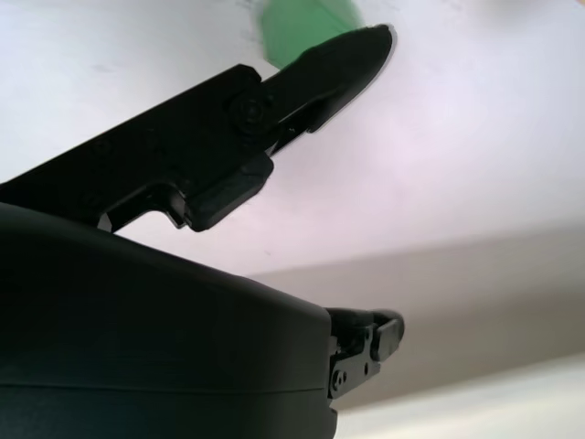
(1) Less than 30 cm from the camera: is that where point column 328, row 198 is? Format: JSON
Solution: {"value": false}
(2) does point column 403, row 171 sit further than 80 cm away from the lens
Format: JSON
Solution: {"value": false}
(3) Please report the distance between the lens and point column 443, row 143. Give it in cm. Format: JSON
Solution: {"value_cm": 44.4}
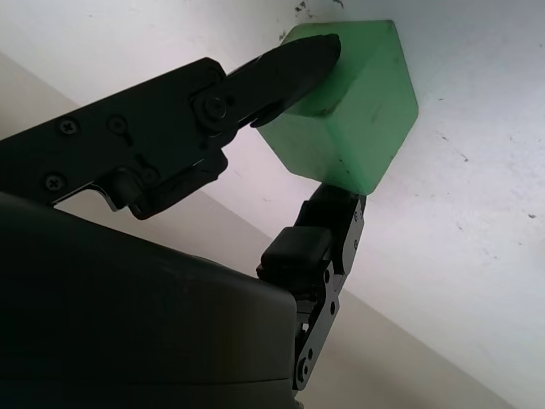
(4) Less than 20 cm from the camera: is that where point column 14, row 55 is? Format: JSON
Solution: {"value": false}
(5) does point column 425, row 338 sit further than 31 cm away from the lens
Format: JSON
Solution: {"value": true}
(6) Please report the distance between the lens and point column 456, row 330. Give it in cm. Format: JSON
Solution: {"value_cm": 51.8}
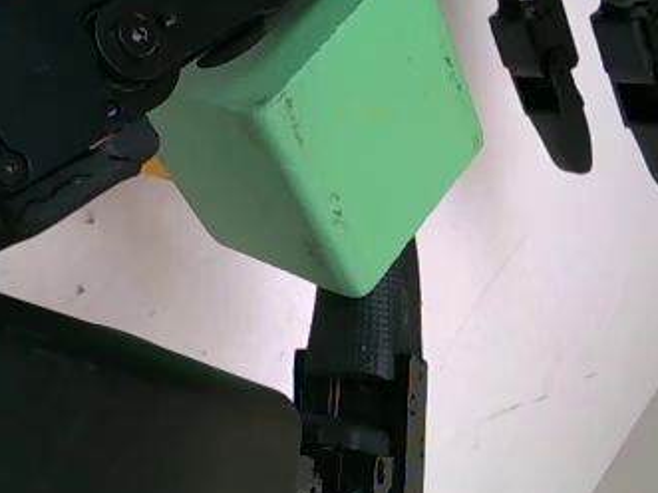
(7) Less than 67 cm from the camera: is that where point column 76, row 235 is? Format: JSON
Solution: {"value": true}
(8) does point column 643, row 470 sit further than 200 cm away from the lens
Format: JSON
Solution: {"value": false}
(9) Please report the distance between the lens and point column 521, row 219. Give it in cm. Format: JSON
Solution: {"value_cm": 54.5}
